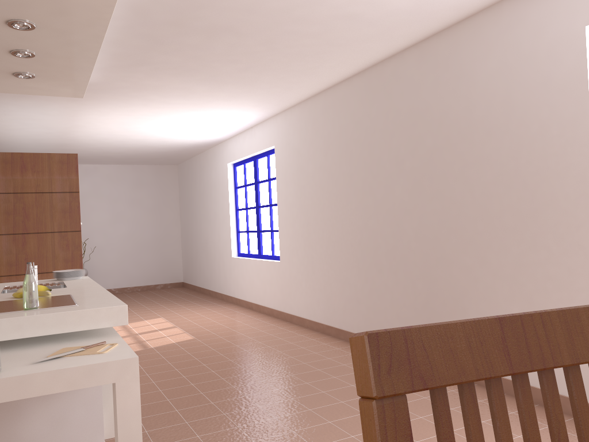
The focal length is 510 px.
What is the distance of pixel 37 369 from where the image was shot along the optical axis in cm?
197

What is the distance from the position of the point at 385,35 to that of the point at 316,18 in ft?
2.14

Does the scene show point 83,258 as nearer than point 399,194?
No

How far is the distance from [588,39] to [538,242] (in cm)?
115

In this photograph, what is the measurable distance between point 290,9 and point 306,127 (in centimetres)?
239

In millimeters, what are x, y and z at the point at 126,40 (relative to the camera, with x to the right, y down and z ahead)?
(-1174, -1259, 3561)

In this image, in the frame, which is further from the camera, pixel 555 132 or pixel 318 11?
pixel 318 11

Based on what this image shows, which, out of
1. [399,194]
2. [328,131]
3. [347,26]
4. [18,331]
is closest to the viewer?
[18,331]

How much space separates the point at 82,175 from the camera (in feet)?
31.7

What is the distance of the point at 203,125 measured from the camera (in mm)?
6620

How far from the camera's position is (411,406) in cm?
315

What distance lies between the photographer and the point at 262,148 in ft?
21.7

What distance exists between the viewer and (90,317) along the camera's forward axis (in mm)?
2465

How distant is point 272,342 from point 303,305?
82 cm

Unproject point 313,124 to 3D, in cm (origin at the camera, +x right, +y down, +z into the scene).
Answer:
(20, -102, 539)

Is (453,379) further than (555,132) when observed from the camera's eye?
No

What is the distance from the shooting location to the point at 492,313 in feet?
11.1

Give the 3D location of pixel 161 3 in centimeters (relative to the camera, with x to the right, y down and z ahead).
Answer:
(-78, -128, 300)

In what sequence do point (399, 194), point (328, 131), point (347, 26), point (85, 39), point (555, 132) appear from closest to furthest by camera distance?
1. point (555, 132)
2. point (85, 39)
3. point (347, 26)
4. point (399, 194)
5. point (328, 131)

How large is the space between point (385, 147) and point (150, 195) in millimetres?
6938

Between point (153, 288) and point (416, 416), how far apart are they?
26.3 feet

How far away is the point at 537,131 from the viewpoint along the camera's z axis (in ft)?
9.91

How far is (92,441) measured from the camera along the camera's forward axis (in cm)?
245
